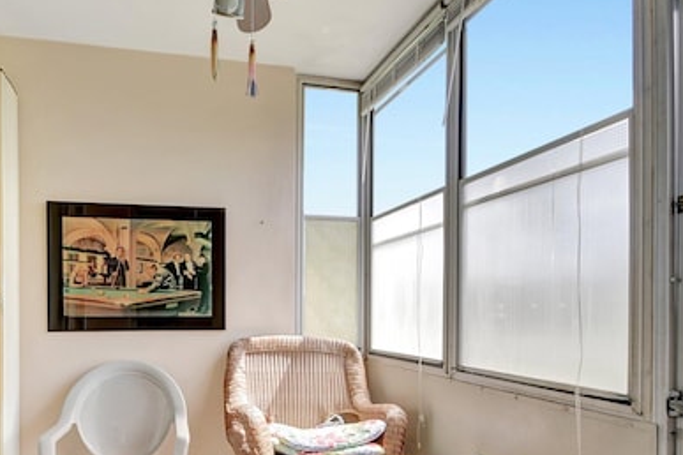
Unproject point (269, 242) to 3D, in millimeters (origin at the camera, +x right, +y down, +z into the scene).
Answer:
(-435, 94, 3124)

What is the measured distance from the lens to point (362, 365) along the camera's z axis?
2936 millimetres

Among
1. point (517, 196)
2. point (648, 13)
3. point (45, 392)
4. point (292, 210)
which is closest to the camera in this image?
point (648, 13)

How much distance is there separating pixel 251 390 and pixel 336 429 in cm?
57

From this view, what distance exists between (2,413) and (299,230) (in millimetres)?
1845

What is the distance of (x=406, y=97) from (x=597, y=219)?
152 centimetres

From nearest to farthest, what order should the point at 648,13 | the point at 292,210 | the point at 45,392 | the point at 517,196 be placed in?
the point at 648,13, the point at 517,196, the point at 45,392, the point at 292,210

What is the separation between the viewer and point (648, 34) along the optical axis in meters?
1.57

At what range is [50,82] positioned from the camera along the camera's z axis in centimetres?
281

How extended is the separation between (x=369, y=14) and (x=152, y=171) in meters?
1.39

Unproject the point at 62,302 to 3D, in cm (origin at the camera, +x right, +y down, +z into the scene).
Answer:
(-150, 40, 269)

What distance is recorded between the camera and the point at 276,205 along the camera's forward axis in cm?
316

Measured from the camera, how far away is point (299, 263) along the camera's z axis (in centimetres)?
319

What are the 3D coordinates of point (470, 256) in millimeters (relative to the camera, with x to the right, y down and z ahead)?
(521, 130, 2307)

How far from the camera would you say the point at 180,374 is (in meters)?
2.84

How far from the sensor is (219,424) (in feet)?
9.43

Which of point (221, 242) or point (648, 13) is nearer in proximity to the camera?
point (648, 13)

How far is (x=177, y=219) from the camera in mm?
2929

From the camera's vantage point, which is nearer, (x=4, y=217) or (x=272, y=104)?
(x=4, y=217)

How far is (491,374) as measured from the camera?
208 cm

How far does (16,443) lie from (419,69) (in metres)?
2.82

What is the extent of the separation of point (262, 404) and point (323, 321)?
2.25ft

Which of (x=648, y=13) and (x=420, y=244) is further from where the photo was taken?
(x=420, y=244)
